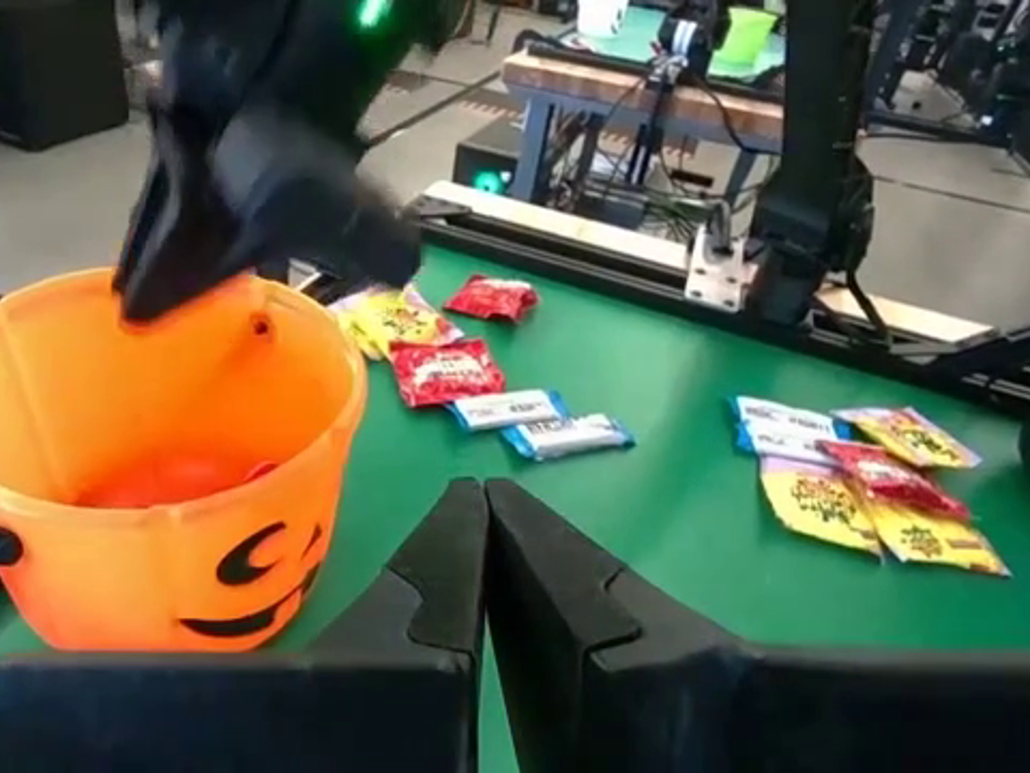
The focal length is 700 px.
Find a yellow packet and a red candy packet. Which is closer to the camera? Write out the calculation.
Yellow packet: pixel (818, 507), depth ~ 45.0 cm
Red candy packet: pixel (447, 372), depth ~ 52.2 cm
Comparison: 45.0 < 52.2
Closer: yellow packet
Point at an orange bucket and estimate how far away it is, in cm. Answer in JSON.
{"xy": [179, 421], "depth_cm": 39.5}
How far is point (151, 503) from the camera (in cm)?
39.0
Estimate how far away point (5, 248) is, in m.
2.38
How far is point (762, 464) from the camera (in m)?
0.49
